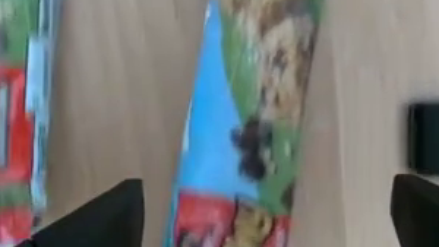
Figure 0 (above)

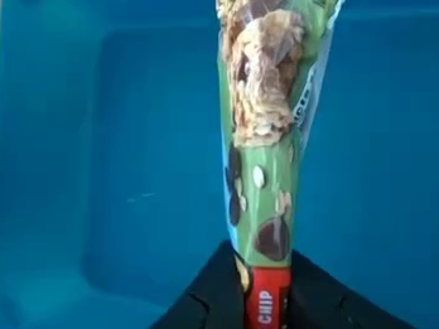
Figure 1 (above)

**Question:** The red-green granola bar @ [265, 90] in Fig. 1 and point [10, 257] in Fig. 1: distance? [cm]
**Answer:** 20 centimeters

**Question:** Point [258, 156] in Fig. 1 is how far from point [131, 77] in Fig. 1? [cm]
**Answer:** 19 centimeters

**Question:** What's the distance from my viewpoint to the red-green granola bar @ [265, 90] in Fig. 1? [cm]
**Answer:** 7 centimeters

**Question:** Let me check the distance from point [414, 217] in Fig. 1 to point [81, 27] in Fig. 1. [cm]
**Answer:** 21 centimeters

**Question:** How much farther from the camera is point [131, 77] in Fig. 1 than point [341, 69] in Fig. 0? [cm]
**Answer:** 9 centimeters

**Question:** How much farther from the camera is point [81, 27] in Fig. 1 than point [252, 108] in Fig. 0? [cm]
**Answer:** 12 centimeters

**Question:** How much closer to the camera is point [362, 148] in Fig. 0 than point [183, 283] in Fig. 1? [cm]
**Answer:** 8 centimeters

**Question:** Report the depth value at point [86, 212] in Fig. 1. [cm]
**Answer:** 25 centimeters

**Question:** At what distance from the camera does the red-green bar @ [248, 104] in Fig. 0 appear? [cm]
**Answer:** 12 centimeters

